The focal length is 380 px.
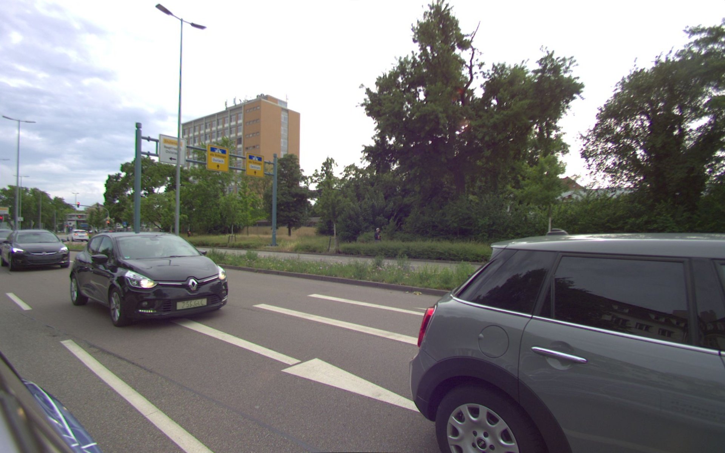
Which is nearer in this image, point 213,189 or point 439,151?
point 439,151

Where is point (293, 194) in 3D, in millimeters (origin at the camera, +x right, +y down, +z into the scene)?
(-7985, -3771, 47231)

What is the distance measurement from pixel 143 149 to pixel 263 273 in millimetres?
16285

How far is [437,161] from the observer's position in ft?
98.5

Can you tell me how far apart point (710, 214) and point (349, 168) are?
3190cm

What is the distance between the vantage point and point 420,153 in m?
28.6

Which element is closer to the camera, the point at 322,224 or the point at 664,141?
the point at 664,141

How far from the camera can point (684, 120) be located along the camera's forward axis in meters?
19.9

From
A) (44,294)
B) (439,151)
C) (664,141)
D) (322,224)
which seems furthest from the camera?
(322,224)

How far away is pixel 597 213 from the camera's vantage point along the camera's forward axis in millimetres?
21791

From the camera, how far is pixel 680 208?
1971 centimetres

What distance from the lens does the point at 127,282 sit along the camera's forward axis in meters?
5.82

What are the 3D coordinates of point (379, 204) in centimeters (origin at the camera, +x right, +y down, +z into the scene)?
(232, -208, 3877)

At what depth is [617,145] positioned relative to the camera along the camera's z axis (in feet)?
72.4

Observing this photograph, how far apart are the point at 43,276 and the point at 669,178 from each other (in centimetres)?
2981

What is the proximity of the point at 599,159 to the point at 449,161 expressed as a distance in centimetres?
1049

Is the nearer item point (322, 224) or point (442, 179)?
point (442, 179)

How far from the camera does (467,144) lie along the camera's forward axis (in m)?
26.7

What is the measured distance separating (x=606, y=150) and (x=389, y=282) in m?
19.5

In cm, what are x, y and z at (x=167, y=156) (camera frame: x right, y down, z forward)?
(-1219, -431, 2432)

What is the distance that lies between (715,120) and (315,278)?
74.9 feet

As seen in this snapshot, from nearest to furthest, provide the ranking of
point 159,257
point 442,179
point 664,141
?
1. point 159,257
2. point 664,141
3. point 442,179

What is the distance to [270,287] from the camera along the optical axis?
31.3ft
